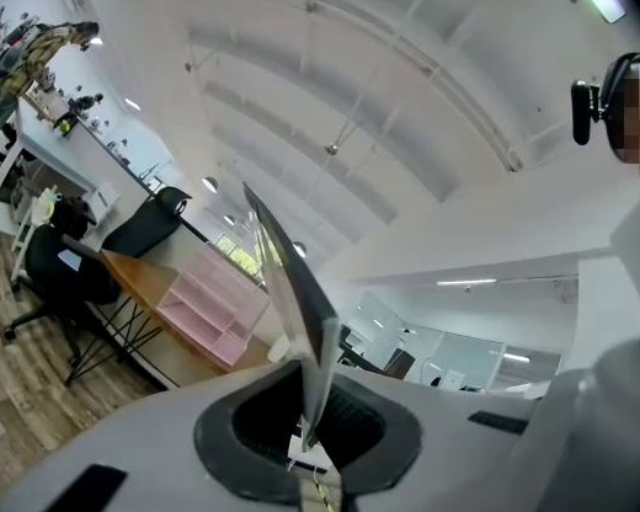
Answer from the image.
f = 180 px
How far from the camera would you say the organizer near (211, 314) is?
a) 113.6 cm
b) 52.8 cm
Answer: b
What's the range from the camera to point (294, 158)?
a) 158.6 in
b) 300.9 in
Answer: a
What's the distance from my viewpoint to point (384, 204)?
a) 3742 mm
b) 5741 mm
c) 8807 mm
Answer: a
